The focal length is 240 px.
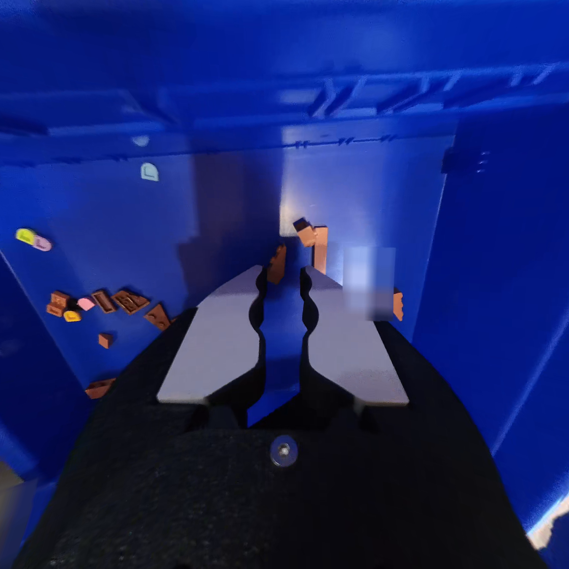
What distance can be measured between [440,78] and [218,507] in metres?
0.103

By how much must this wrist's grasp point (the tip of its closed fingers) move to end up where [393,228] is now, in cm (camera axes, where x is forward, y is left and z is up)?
(0.6, -6.9, 2.7)

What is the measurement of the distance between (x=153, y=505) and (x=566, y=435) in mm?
153

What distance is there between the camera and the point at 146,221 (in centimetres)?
13.7

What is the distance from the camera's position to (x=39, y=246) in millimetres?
135

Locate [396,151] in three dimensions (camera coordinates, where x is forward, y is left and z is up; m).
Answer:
(0.132, -0.062, 0.073)

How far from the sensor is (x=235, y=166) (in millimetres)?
128

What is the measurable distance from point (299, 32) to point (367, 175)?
4.31 inches

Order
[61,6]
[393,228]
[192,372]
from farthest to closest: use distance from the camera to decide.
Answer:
1. [393,228]
2. [192,372]
3. [61,6]

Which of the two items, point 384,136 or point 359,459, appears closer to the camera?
point 359,459

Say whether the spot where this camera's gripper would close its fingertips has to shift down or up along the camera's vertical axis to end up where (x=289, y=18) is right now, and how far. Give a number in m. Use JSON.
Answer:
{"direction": "up", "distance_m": 0.031}

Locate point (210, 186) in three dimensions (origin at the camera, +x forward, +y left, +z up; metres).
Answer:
(0.132, 0.041, 0.054)

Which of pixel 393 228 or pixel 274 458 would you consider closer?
pixel 274 458

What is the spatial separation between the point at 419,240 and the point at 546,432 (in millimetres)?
110

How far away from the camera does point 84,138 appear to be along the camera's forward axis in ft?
0.270

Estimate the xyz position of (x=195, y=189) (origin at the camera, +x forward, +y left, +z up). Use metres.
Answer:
(0.132, 0.049, 0.052)

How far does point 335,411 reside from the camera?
0.069 metres

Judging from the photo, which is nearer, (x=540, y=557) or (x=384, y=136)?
(x=540, y=557)

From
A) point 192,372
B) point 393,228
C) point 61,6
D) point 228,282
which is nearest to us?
point 61,6

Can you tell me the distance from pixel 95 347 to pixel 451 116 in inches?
9.47

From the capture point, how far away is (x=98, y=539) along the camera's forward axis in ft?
0.126

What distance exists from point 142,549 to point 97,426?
0.099 feet

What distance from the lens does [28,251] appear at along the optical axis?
139mm

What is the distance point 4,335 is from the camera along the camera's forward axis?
0.137 m

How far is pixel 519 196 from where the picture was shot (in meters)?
0.103

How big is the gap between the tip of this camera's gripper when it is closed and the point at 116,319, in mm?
119

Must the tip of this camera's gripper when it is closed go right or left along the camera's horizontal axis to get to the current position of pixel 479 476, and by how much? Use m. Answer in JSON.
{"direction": "right", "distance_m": 0.042}
